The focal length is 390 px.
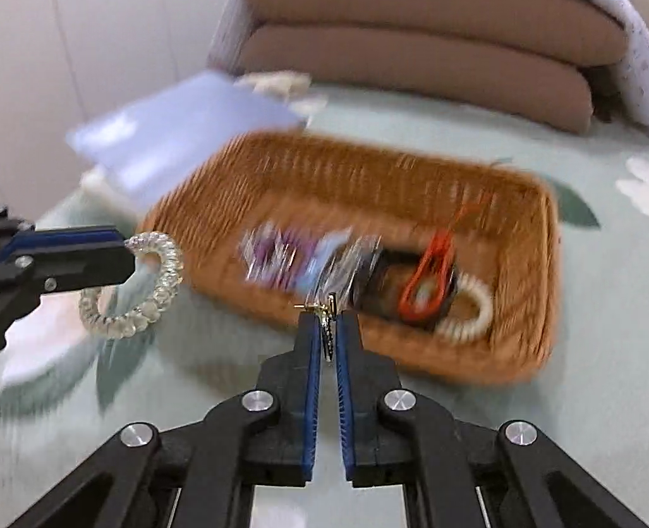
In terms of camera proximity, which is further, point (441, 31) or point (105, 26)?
point (105, 26)

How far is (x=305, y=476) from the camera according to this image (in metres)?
0.07

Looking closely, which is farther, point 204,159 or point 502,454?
point 204,159

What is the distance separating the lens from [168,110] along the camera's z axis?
0.44 m

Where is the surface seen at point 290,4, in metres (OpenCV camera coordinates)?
(-0.058, -0.426, 0.541)

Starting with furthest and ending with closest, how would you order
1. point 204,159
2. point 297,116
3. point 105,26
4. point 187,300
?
point 105,26 > point 297,116 > point 204,159 > point 187,300

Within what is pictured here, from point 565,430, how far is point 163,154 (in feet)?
1.46

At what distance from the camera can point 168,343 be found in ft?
0.89

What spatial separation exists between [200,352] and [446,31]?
1.773 feet

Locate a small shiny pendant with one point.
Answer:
(322, 315)

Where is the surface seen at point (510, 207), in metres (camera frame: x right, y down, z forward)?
(0.152, -0.044, 0.292)

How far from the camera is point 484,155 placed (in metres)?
0.44

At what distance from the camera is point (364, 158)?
0.33 meters

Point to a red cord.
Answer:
[433, 271]

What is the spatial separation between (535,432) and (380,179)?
0.954 ft

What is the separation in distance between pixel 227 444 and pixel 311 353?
3.8cm

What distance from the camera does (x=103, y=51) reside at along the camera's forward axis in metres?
0.94

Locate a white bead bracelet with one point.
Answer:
(471, 319)

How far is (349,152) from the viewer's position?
33.7 centimetres

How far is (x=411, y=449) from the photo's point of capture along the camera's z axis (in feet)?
0.24
